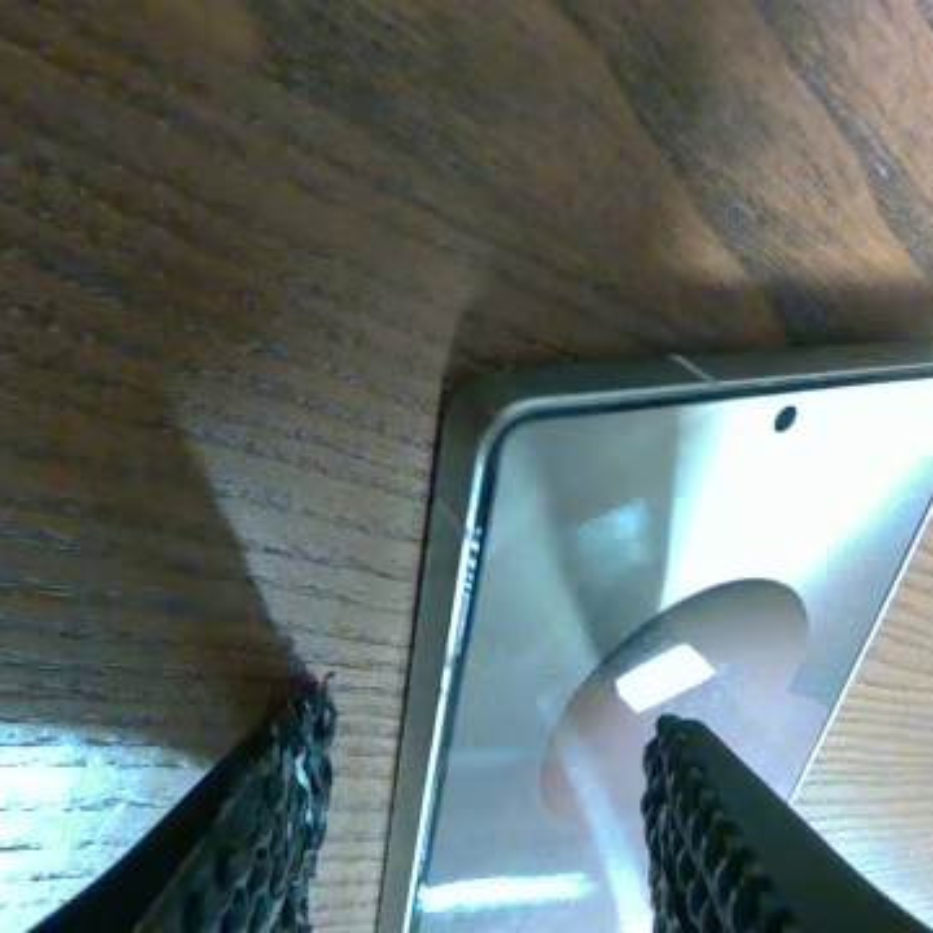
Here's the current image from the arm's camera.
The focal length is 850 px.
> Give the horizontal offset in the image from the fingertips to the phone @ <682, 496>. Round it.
Right by 0.02 m.
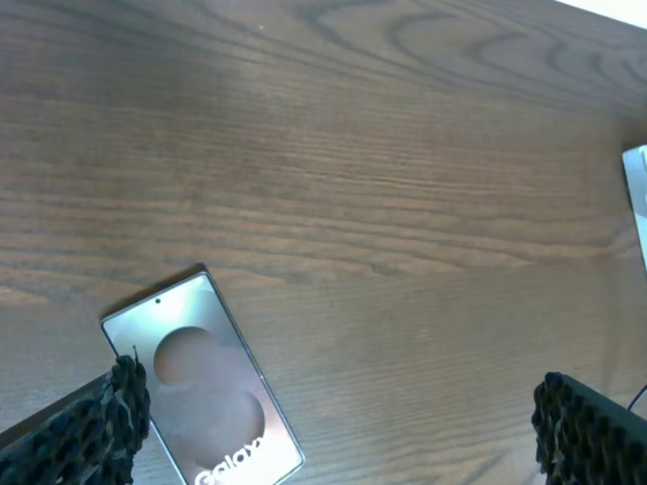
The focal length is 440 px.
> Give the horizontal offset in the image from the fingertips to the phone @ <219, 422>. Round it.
Left by 0.09 m.
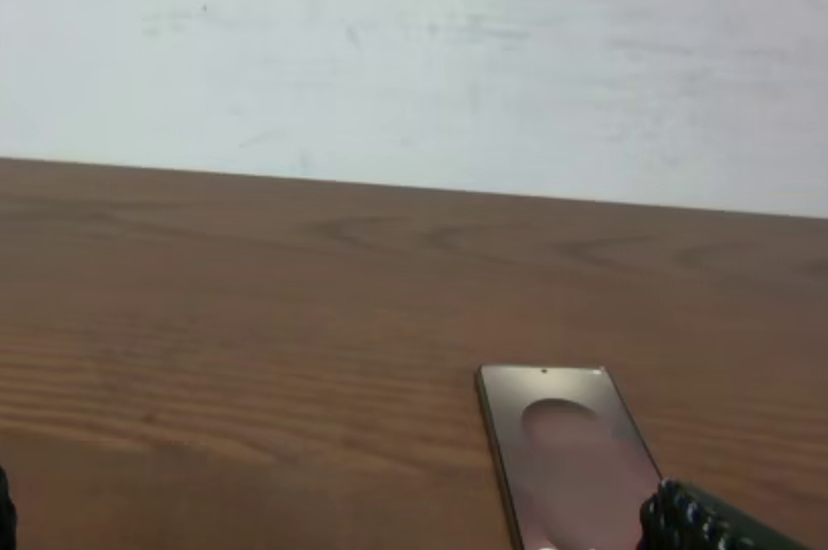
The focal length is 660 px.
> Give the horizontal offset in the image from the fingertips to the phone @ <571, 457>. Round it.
Right by 0.11 m.
